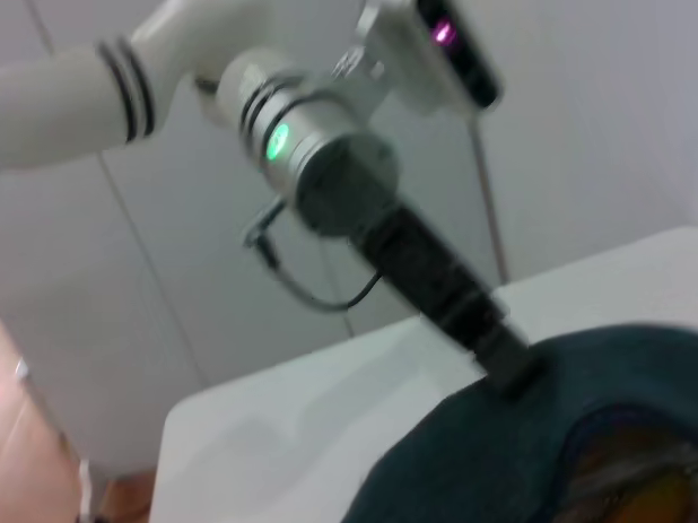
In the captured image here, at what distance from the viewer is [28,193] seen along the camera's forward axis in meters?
1.31

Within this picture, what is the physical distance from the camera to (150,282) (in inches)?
54.80

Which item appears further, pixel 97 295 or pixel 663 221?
pixel 97 295

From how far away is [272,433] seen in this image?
0.63 meters

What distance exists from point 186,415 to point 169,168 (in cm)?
65.4

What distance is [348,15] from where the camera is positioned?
1.07 meters

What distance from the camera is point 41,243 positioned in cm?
137.1

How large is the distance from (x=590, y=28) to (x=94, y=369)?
1.25 metres

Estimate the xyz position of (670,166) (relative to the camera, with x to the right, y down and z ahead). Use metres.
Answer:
(0.326, -0.096, 0.699)

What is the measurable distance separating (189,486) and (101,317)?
0.95 metres

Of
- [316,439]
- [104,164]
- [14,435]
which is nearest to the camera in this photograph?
[316,439]

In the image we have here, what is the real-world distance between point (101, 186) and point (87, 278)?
0.728 ft

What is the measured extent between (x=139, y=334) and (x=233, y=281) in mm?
270

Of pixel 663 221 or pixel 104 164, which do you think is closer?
pixel 663 221

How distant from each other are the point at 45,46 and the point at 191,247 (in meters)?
0.42

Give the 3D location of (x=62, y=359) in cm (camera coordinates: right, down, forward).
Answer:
(-63.1, 21.7, 152.7)

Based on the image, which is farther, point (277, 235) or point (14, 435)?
point (14, 435)

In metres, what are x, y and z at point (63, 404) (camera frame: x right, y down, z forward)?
(-0.655, 0.330, 1.591)

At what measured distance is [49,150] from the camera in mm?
430

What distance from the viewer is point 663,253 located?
67.0 cm

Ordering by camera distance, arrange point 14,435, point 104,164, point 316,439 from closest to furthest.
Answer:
point 316,439
point 104,164
point 14,435

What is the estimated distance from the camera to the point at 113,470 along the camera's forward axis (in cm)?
167.3

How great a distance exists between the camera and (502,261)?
1.38 meters
